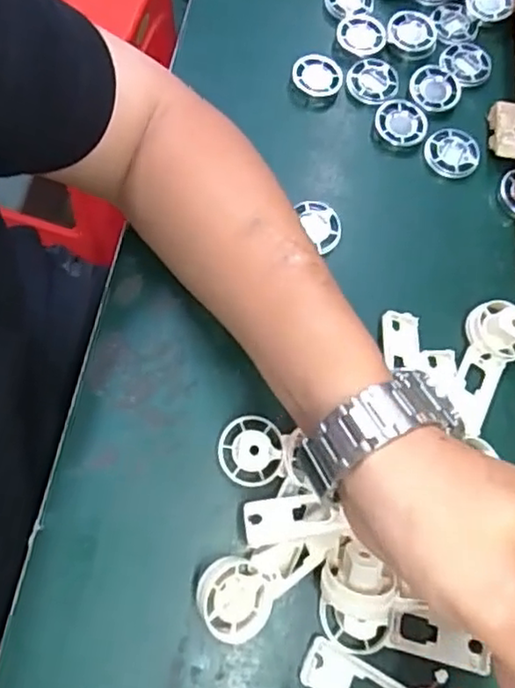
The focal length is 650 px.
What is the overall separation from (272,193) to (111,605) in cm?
24.6

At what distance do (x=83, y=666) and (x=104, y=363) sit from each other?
0.164m

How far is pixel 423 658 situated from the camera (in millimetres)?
395

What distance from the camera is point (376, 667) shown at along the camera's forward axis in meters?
0.393

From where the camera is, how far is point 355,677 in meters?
0.391

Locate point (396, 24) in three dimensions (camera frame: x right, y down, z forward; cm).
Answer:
(11.2, -25.6, 49.2)

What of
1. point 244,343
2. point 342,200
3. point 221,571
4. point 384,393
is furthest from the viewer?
point 342,200

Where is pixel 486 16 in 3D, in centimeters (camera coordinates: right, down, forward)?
(18.9, -27.0, 50.8)

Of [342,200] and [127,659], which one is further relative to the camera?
[342,200]

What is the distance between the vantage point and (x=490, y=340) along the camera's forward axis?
43.7cm

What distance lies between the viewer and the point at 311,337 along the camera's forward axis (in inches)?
11.18

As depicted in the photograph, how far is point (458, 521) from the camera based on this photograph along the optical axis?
0.238 metres

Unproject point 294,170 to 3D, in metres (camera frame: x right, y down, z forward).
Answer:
(0.028, -0.129, 0.466)

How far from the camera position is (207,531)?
39.7cm

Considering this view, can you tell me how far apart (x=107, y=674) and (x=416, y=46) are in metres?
0.477

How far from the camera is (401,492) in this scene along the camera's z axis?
248mm

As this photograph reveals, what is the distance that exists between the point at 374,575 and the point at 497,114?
33.7cm

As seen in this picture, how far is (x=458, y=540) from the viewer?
0.235 m

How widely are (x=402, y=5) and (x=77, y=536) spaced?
462 mm

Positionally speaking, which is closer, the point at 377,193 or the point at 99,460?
the point at 99,460

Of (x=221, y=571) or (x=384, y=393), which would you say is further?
(x=221, y=571)

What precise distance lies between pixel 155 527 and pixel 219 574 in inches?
1.94

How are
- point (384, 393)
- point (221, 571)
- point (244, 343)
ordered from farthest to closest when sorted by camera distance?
1. point (221, 571)
2. point (244, 343)
3. point (384, 393)
